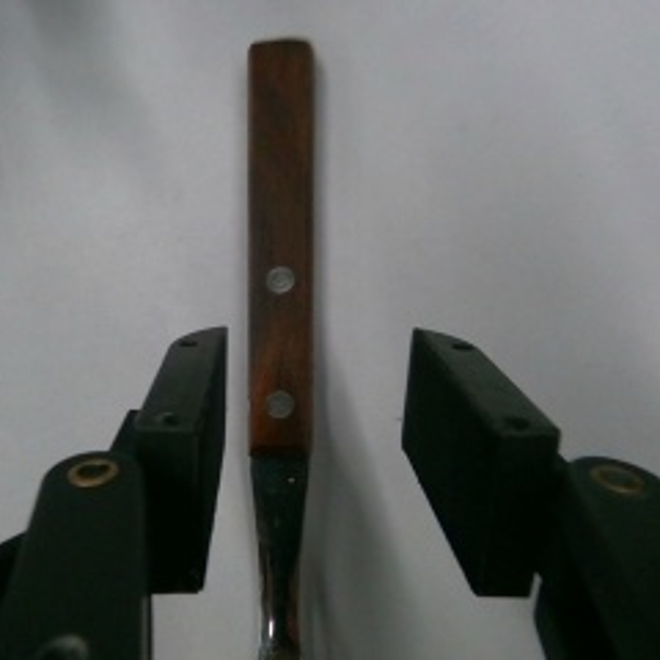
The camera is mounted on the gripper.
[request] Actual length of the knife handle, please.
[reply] 101 millimetres end to end.
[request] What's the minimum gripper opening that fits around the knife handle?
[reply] About 14 millimetres across.
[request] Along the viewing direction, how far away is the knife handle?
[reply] About 148 millimetres.
